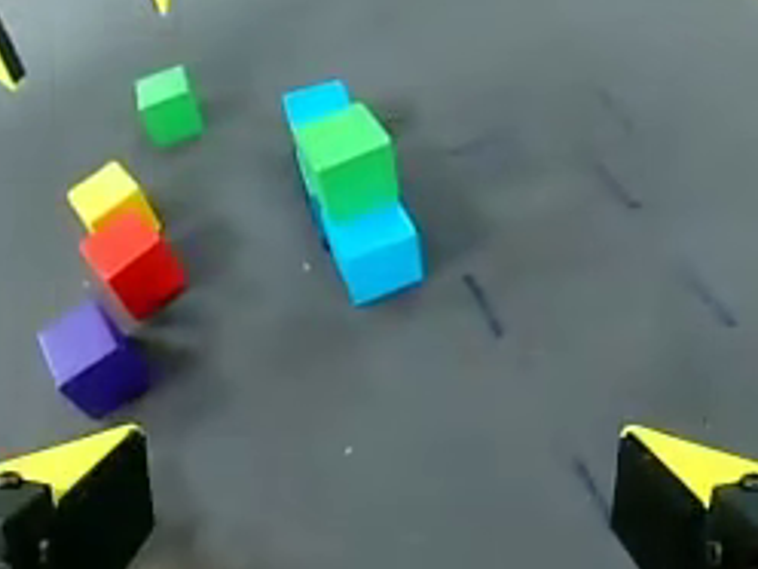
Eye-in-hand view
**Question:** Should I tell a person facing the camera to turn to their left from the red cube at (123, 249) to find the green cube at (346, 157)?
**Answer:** yes

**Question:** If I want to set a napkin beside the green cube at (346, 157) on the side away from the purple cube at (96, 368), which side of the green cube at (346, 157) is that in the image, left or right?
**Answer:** right

